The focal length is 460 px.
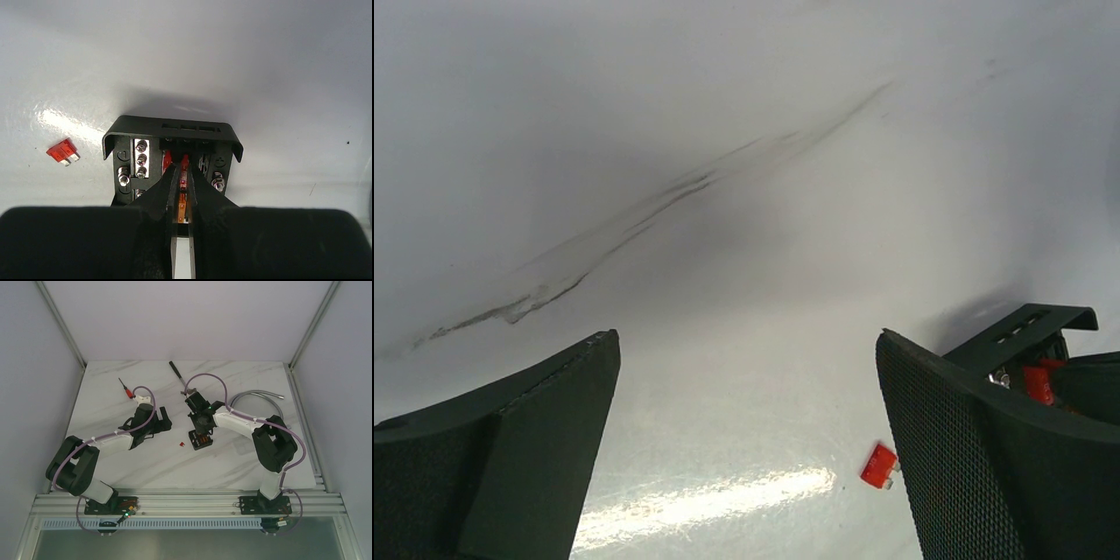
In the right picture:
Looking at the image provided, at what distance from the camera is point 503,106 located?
0.522 feet

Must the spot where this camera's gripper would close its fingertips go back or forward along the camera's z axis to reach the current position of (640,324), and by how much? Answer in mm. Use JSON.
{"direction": "forward", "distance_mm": 30}

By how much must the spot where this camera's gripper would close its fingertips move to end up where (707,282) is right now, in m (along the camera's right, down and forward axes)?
(-0.010, -0.018, 0.040)

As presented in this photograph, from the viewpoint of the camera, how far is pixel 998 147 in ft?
0.814

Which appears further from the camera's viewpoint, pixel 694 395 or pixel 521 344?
pixel 694 395

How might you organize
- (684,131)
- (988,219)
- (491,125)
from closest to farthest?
(491,125)
(684,131)
(988,219)

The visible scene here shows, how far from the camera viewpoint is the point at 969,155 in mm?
240

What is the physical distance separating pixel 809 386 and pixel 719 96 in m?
0.132

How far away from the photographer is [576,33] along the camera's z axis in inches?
6.57

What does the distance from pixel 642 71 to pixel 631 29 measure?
0.052ft

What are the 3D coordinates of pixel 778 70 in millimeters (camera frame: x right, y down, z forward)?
(14, -92, 197)

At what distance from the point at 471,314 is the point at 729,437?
11.1 centimetres

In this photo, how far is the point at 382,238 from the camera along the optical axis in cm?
14.8

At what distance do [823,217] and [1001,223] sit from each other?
0.375ft

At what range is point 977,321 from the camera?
0.246 m

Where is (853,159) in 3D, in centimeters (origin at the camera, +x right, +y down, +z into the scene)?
(5.0, -5.8, 21.4)

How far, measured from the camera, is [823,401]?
0.212 metres

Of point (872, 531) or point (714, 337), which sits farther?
point (872, 531)

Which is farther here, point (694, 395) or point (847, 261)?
point (847, 261)

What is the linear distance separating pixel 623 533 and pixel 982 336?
19.8 cm

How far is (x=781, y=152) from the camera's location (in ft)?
0.655

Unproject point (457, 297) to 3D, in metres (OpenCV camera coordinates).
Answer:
(-0.100, 0.005, 0.156)

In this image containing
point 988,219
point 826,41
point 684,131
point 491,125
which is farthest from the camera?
point 988,219

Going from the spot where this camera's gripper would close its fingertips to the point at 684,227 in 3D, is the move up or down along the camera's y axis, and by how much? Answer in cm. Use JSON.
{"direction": "up", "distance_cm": 4.0}

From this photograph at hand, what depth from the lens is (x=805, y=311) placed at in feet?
0.680

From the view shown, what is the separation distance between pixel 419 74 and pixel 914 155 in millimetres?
207

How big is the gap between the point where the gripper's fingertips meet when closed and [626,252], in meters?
0.057
